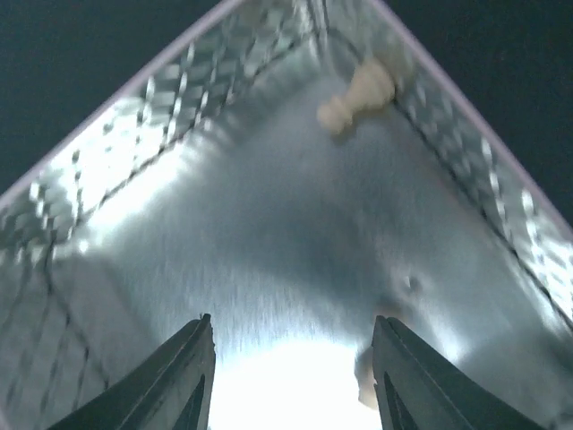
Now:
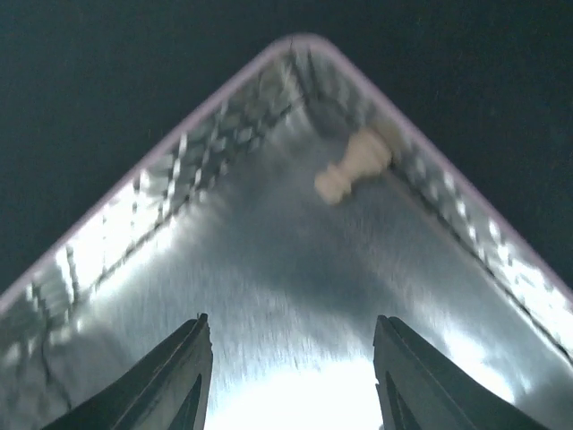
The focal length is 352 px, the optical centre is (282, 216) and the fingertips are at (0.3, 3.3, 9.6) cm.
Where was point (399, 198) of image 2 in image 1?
[399, 136]
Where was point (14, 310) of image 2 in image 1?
[20, 211]
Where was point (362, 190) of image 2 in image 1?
[363, 124]
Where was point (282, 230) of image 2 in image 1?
[281, 164]
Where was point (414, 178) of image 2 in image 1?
[416, 112]
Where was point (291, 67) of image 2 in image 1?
out of view
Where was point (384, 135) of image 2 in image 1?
[389, 64]
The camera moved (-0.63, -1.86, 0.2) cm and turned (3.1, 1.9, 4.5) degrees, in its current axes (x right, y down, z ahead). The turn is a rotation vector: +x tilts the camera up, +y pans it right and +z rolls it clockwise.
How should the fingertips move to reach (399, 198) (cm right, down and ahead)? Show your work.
Match in image 1: (399, 136)
Lens distortion: small
With the camera's turn undone = (399, 136) rotated by (-3.1, -1.9, -4.5) degrees = (379, 148)
Shift in y = 148 - 198 = -50 px
Pixels from centre = 148 - 216 = -68 px
Depth = (focal length * move down - pixels from centre * move ahead) / shift = (352 * (-1.86) - (-68) * 0.2) / (-50) = (-654.72 - (-13.6)) / (-50) = -641.12 / (-50) = 12.8 cm
Right of the camera = (x - centre x) * depth / focal length = (399 - 282) * 12.8 / 352 = 4.3 cm
Down from the camera = (y - centre y) * depth / focal length = (198 - 216) * 12.8 / 352 = -0.7 cm
Offset = (right, down, depth) - fingertips = (4.3, -0.7, 12.8) - (0.3, 3.3, 9.6) = (4.0, -4.0, 3.2) cm
Between the fingers? no
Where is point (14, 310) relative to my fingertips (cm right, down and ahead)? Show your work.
Match in image 1: (20, 211)
Lens distortion: small
With the camera's turn undone = (20, 211) rotated by (-3.1, -1.9, -4.5) degrees = (2, 252)
Shift in y = 252 - 310 = -58 px
Pixels from centre = 252 - 216 = 36 px
Depth = (focal length * move down - pixels from centre * move ahead) / shift = (352 * (-1.86) - 36 * 0.2) / (-58) = (-654.72 - 7.2) / (-58) = -661.92 / (-58) = 11.4 cm
Right of the camera = (x - centre x) * depth / focal length = (14 - 282) * 11.4 / 352 = -8.7 cm
Down from the camera = (y - centre y) * depth / focal length = (310 - 216) * 11.4 / 352 = 3.0 cm
Offset = (right, down, depth) - fingertips = (-8.7, 3.0, 11.4) - (0.3, 3.3, 9.6) = (-9.0, -0.3, 1.8) cm
Between the fingers? no
